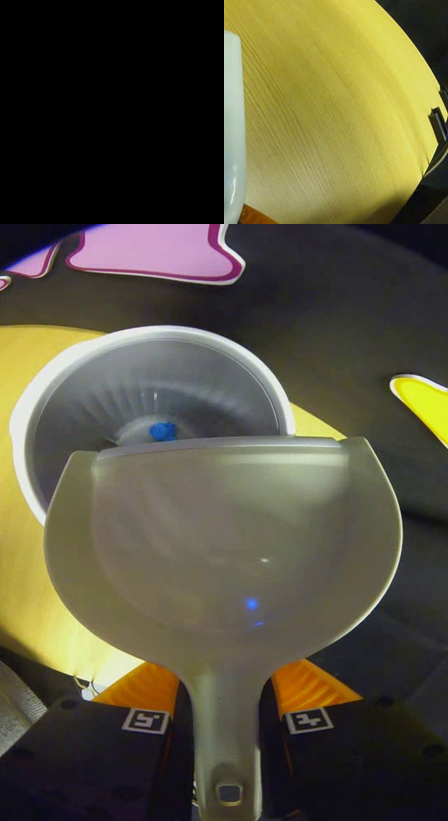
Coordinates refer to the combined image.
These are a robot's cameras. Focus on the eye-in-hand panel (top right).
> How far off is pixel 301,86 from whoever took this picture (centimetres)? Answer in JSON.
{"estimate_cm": 25.5}
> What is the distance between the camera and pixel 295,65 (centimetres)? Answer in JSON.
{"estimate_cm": 26.1}
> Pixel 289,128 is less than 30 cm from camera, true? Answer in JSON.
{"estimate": true}
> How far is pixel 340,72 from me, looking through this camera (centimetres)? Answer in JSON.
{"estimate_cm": 31.6}
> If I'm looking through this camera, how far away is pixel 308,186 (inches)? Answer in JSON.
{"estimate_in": 8.7}
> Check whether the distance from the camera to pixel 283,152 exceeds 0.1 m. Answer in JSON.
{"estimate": true}
